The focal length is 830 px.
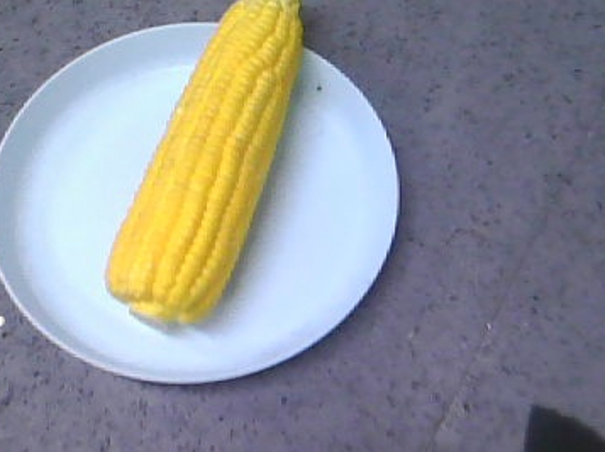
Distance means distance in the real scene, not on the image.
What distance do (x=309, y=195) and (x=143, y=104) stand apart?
0.313 feet

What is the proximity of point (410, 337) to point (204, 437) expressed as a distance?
0.326ft

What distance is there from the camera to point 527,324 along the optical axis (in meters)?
0.371

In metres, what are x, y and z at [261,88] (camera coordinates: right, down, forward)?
(-0.018, -0.059, 0.362)

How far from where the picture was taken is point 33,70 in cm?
42.4

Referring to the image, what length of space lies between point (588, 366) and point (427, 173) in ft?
0.369

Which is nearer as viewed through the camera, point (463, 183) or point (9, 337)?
point (9, 337)

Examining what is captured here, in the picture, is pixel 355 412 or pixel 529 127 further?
pixel 529 127

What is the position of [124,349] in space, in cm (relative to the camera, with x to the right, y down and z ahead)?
(-7.6, 5.3, 35.1)

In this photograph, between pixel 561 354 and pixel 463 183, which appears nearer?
pixel 561 354

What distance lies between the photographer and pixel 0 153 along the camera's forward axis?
1.239ft

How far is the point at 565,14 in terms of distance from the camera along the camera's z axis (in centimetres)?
44.7

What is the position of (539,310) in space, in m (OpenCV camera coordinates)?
(0.104, 0.037, 0.374)

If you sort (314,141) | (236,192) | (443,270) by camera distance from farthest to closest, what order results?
(314,141) → (443,270) → (236,192)

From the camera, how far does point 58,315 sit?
1.173 ft

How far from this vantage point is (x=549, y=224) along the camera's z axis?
0.393 m

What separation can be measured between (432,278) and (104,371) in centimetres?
15.2

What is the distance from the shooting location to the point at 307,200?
392mm

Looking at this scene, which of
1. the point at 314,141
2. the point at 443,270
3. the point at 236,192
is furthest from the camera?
the point at 314,141

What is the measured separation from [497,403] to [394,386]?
4.3 centimetres

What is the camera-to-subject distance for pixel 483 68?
43.1 centimetres

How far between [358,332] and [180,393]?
0.082 m

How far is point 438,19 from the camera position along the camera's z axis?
444 millimetres
